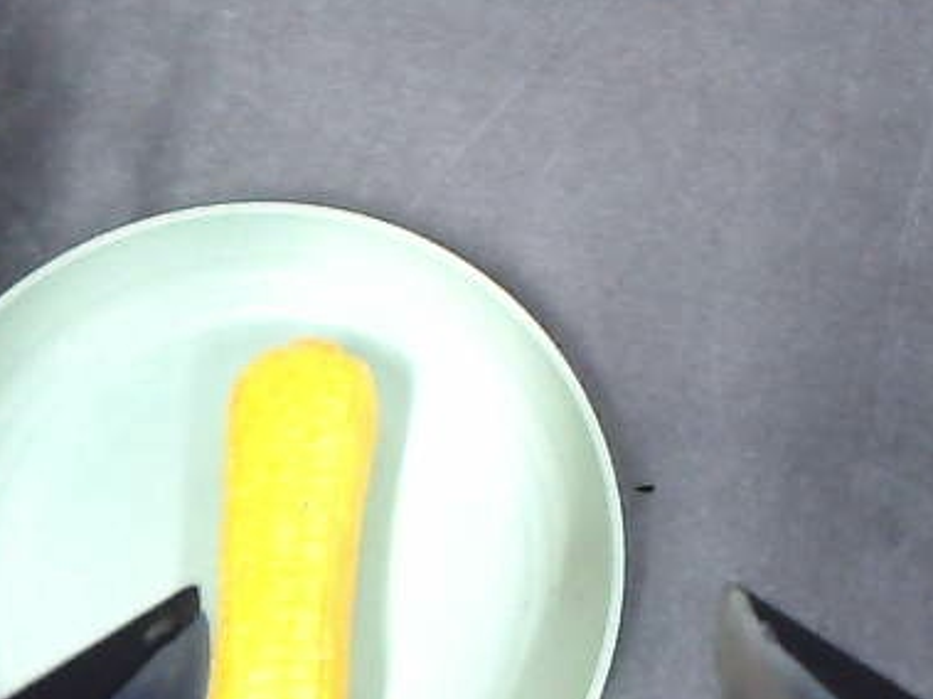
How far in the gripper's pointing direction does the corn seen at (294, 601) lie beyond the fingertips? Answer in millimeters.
120 mm
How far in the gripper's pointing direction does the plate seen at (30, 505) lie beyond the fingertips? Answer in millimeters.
167 mm
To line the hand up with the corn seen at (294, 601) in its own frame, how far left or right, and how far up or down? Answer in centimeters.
Left 4.2 cm, down 7.2 cm
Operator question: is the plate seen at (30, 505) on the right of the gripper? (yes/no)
No
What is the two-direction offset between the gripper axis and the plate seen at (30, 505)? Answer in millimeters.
Left 122 mm, down 69 mm
